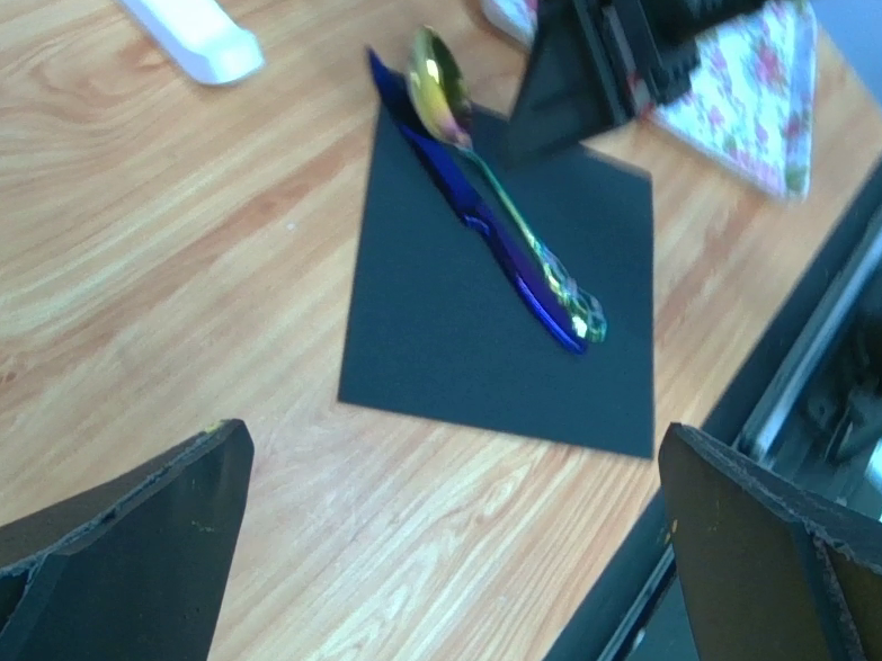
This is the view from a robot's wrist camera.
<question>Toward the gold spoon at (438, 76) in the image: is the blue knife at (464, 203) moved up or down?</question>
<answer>up</answer>
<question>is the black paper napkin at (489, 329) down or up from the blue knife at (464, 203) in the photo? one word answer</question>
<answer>down</answer>
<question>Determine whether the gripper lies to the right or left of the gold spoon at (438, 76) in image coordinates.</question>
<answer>right</answer>
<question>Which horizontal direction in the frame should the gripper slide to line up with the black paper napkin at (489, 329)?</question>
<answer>right</answer>
